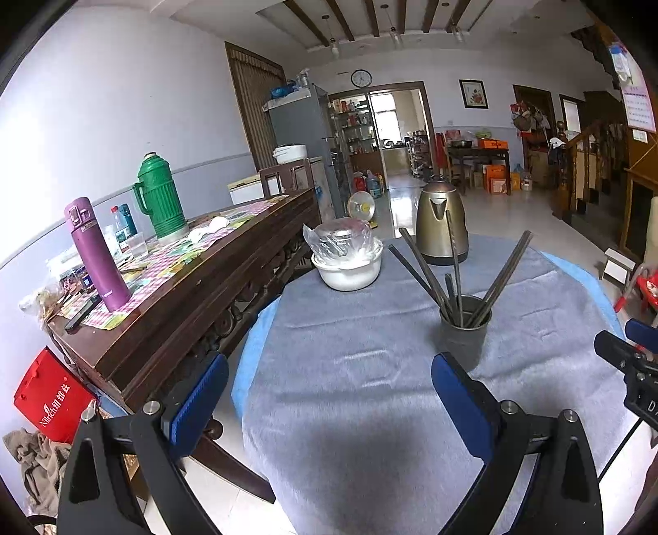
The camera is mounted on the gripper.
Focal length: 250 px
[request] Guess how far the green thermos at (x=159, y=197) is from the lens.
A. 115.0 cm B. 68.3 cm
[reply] B. 68.3 cm
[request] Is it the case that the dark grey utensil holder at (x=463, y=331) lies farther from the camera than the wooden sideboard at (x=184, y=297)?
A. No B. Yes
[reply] A. No
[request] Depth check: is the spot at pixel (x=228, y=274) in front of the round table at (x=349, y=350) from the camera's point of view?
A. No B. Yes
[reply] A. No
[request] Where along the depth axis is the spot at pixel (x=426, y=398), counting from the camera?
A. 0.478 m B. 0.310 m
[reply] B. 0.310 m
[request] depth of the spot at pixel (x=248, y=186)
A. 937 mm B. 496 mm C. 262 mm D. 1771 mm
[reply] D. 1771 mm
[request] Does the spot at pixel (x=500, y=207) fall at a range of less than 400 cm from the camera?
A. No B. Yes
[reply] B. Yes
